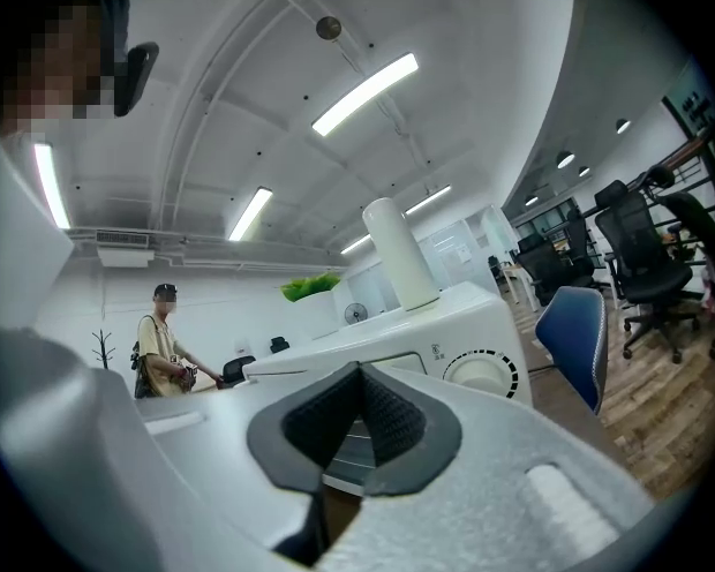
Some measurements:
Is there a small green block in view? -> Nope.
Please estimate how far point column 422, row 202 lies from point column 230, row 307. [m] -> 4.74
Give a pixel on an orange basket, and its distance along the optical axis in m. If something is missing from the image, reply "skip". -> skip
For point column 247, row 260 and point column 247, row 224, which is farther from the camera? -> point column 247, row 260
